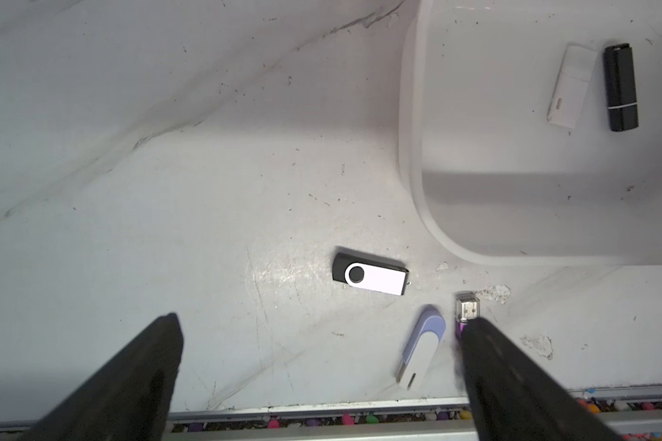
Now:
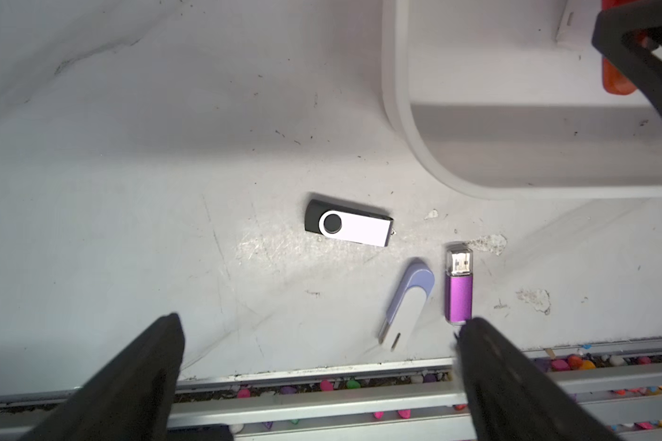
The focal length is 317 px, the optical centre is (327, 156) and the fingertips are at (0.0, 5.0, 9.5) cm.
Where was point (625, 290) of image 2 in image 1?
[623, 338]
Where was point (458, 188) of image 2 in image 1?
[461, 255]
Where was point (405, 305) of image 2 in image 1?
[419, 348]
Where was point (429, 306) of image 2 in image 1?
[441, 349]
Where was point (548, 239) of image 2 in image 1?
[548, 290]
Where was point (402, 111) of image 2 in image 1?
[415, 181]
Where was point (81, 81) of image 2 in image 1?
[153, 154]
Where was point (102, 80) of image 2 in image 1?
[170, 153]
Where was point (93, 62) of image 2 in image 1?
[164, 139]
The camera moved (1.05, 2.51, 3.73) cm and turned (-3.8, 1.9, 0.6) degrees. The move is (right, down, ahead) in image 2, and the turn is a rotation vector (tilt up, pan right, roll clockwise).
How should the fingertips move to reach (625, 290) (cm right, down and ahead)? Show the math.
In image 1: (623, 338)
Lens distortion: small
With the camera's turn undone = (623, 338) rotated by (3.8, -1.9, -0.6) degrees = (596, 303)
Parallax in x = 596 - 625 = -29 px
Pixels from centre = 596 - 327 = 269 px
Depth = (focal length * move right - pixels from centre * move ahead) / parallax = (317 * 1.05 - 269 * 3.73) / (-29) = (332.85 - 1003.37) / (-29) = -670.52 / (-29) = 23.1 cm
Right of the camera ~ 21.8 cm
Down from the camera ~ 9.2 cm
Offset = (right, down, depth) - fingertips = (21.8, 9.2, 23.1) - (0.0, 5.0, 9.5) = (21.8, 4.2, 13.6) cm
Between the fingers? no
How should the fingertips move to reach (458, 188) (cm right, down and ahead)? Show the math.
In image 1: (461, 255)
Lens distortion: small, but non-square pixels can throw off triangulation
Depth by eye ~ 13.7 cm
Right of the camera = (x - centre x) * depth / focal length = (458 - 327) * 13.7 / 317 = 5.7 cm
Down from the camera = (y - centre y) * depth / focal length = (188 - 156) * 13.7 / 317 = 1.4 cm
Offset = (right, down, depth) - fingertips = (5.7, 1.4, 13.7) - (0.0, 5.0, 9.5) = (5.7, -3.6, 4.2) cm
Between the fingers? no
